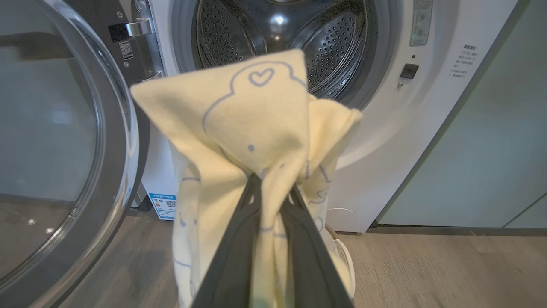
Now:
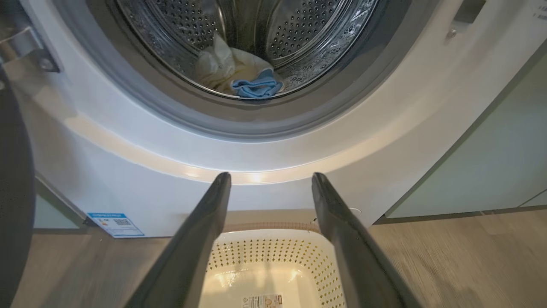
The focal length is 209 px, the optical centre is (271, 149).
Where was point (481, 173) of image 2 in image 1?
[452, 187]
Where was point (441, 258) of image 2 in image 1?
[429, 266]
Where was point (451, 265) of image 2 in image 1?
[438, 274]
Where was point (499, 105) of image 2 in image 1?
[446, 131]
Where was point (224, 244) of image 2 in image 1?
hidden
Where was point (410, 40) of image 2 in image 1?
[373, 88]
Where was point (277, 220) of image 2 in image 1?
hidden
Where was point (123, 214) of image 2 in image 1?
[174, 197]
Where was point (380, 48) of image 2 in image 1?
[356, 92]
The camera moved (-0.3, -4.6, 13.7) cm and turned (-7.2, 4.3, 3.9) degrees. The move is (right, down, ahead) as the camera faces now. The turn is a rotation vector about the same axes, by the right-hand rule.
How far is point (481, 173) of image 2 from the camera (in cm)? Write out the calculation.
Match in image 1: (452, 187)
Lens distortion: too large to triangulate
Estimated depth ≈ 37.0 cm
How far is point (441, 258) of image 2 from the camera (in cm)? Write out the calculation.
Match in image 1: (429, 266)
Lens distortion: too large to triangulate
Estimated depth ≈ 50.5 cm
